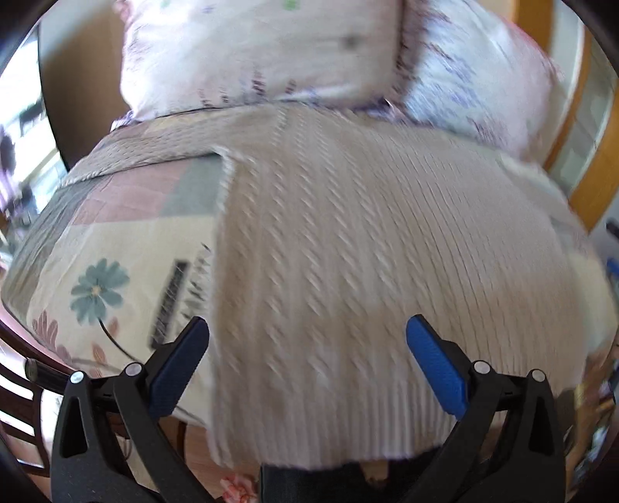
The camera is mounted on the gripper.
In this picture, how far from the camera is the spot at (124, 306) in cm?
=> 13.6
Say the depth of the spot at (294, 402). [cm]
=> 11.3
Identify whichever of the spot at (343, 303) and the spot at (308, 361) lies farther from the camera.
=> spot at (343, 303)
